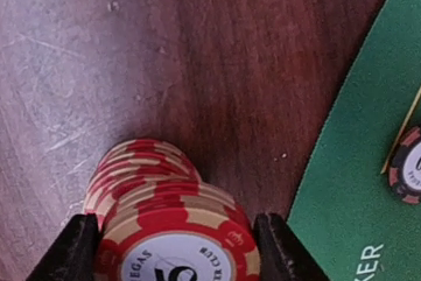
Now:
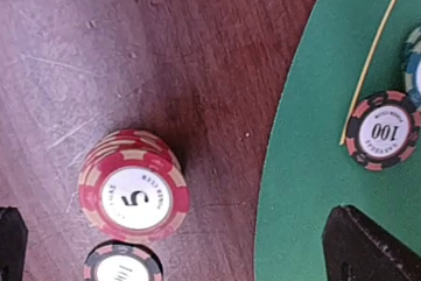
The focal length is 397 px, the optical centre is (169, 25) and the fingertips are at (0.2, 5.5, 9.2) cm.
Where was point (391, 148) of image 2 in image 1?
out of view
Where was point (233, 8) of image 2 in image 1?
[288, 6]
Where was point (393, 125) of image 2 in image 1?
out of view
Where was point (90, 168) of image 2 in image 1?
[102, 192]
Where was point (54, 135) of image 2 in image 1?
[53, 137]
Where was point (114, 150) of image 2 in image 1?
[136, 176]
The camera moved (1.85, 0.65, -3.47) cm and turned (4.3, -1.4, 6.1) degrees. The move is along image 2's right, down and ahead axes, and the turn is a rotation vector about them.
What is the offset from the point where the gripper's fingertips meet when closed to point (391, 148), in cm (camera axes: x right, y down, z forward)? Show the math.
Match in image 1: out of view, so can't triangulate
Depth by eye ~ 16.4 cm
Right of the camera ~ 10.7 cm
Down from the camera ~ 6.0 cm
From the fingertips = (right, down, depth) - fingertips = (10.7, 6.0, 16.4) - (0.2, 5.5, 9.2) = (10.5, 0.5, 7.2) cm
Would the fingertips close on that exact spot? no
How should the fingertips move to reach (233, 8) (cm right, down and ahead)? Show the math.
Match in image 1: (288, 6)
Lens distortion: small
With the camera's turn undone = (288, 6) rotated by (-4.3, 1.4, -6.1) degrees = (297, 23)
Parallax in x = 297 - 233 = 64 px
Pixels from centre = 297 - 169 = 128 px
Depth = (focal length * move right - pixels from centre * move ahead) / parallax = (397 * 1.85 - 128 * (-3.47)) / 64 = (734.45 - (-444.16)) / 64 = 1178.61 / 64 = 18.4 cm
Right of the camera = (x - centre x) * depth / focal length = (233 - 169) * 18.4 / 397 = 3.0 cm
Down from the camera = (y - centre y) * depth / focal length = (8 - 25) * 18.4 / 397 = -0.8 cm
From the fingertips = (right, down, depth) - fingertips = (3.0, -0.8, 18.4) - (0.2, 5.5, 9.2) = (2.8, -6.3, 9.2) cm
Would the fingertips close on that exact spot? no
